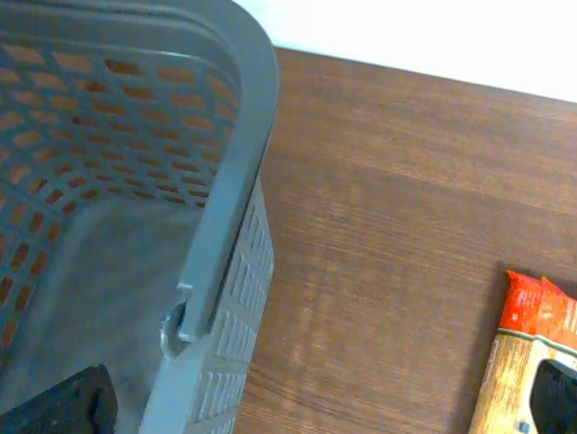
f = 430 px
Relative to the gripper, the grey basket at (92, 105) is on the left.
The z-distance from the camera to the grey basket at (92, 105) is 316 mm.
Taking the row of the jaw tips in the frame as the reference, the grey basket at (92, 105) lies above it.
